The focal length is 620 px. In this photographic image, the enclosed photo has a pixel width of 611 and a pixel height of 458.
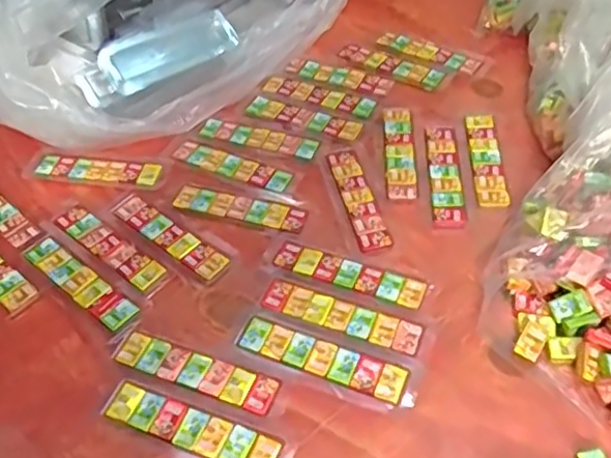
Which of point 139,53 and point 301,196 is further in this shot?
point 139,53

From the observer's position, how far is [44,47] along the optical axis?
0.590 m

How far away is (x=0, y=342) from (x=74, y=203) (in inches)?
5.51

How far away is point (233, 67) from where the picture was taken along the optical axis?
0.666 meters

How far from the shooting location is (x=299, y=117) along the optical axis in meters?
0.613

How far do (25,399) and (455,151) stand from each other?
0.404 m

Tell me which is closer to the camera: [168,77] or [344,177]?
[344,177]

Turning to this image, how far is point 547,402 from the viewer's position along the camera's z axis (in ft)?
1.355

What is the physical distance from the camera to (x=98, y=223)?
0.533 meters

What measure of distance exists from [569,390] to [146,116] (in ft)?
1.436

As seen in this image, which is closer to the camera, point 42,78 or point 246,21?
point 42,78

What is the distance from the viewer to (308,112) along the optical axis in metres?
0.618

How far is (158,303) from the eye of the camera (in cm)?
47.8

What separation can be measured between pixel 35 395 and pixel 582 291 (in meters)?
0.390

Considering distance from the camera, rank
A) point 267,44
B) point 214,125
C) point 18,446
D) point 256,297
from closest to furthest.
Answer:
point 18,446
point 256,297
point 214,125
point 267,44

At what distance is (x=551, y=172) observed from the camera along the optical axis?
492 millimetres

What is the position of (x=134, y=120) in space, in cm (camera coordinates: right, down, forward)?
(-16.3, -10.3, 58.9)

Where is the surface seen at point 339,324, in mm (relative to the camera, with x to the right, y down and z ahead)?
(25, 70, 453)

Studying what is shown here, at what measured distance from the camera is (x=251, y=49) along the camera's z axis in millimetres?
677

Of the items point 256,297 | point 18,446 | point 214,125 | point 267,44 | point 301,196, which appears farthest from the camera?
point 267,44

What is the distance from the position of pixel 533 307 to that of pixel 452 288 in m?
0.061

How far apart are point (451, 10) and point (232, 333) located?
51.7 cm

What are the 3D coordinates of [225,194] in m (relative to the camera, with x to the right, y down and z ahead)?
(-0.071, -0.031, 0.548)
